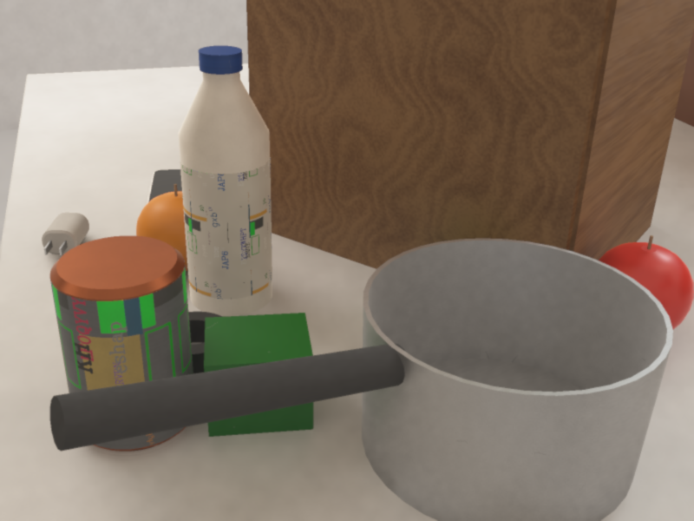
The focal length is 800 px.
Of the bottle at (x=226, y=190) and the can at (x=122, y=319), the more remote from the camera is the bottle.
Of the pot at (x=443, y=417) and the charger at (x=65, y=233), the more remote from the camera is the charger.
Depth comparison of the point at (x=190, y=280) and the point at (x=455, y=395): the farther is the point at (x=190, y=280).
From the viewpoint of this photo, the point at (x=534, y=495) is 0.406m away.
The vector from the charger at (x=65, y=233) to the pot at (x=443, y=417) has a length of 0.420m.
